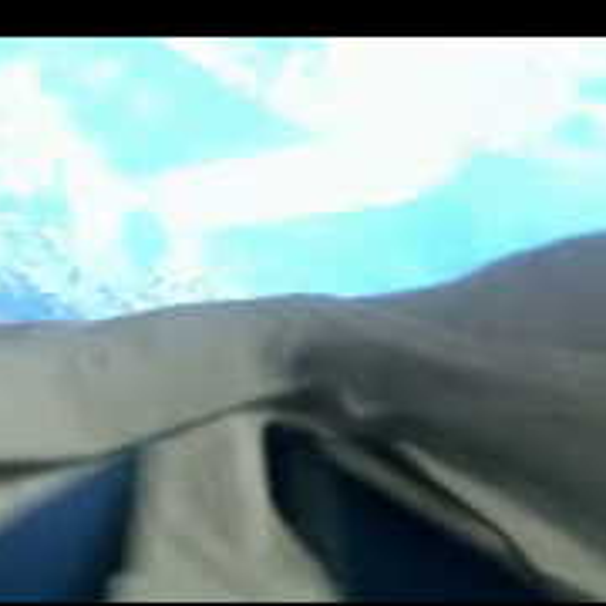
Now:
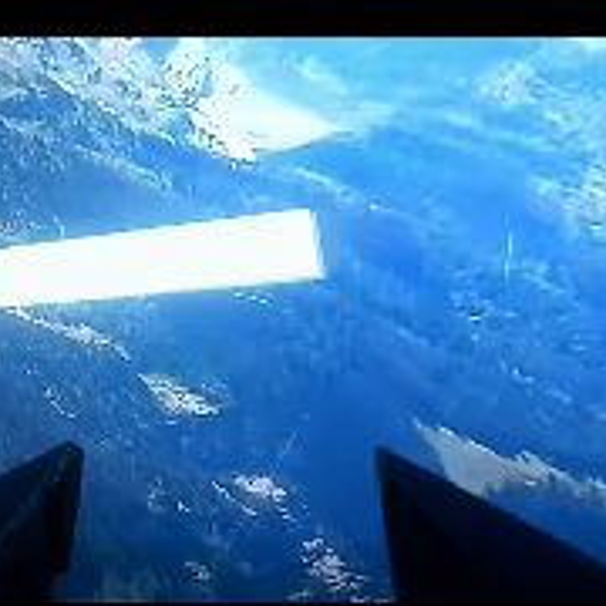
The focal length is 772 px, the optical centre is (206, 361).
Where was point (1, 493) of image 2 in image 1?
on the gripper
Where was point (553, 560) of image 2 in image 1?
on the gripper
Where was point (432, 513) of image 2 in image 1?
on the gripper
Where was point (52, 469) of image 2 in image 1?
on the gripper
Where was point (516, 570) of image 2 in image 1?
on the gripper
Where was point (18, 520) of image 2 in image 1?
on the gripper
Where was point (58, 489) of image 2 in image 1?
on the gripper
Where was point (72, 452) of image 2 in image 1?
on the gripper
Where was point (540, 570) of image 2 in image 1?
on the gripper
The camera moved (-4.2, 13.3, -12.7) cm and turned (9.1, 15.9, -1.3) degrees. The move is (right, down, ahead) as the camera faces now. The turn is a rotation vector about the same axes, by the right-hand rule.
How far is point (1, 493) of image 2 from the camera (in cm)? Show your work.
Match in image 1: it moves with the camera, so can't triangulate
Depth by eye ~ 13.4 cm
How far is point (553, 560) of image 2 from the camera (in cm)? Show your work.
Match in image 1: it moves with the camera, so can't triangulate
Depth by eye ~ 11.2 cm
